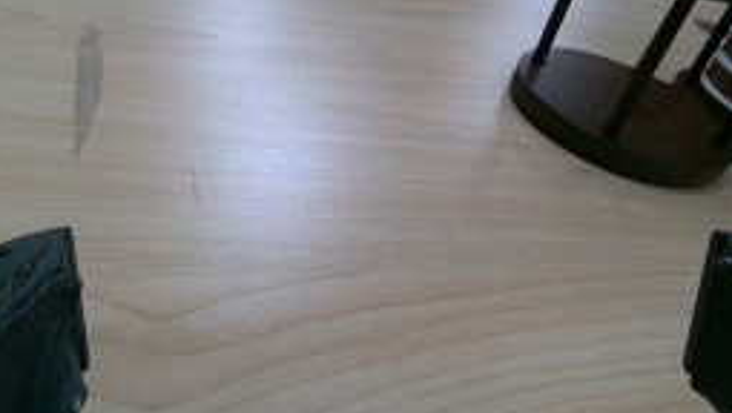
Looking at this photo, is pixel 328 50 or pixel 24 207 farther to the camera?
pixel 328 50

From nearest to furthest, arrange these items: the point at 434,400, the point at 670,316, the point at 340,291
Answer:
the point at 434,400 → the point at 340,291 → the point at 670,316

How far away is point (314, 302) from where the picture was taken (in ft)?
0.549

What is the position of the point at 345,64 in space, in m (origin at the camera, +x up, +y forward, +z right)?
(0.065, 0.290, -0.010)

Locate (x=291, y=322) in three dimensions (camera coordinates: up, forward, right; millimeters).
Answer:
(-30, 160, -20)

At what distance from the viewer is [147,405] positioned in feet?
0.424

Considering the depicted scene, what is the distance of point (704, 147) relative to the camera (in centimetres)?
29.5

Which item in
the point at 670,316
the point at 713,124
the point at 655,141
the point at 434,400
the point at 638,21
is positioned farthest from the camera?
the point at 638,21

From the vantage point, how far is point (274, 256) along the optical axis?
17.7 centimetres

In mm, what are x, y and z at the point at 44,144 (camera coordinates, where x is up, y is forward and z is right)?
(19, 187, -99)

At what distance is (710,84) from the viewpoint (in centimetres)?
34.0

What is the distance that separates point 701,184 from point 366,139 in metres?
0.155

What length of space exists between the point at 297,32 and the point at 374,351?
7.45 inches

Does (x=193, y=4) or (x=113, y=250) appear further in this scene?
(x=193, y=4)

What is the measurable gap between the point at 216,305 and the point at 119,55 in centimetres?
13.3

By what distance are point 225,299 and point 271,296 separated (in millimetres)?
12

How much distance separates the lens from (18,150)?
0.181 metres

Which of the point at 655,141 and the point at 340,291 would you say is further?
the point at 655,141

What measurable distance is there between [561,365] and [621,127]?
136mm

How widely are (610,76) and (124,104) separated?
24.2 cm

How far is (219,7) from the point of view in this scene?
0.301 m

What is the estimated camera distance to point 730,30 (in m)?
0.338

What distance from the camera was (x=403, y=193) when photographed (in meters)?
0.220
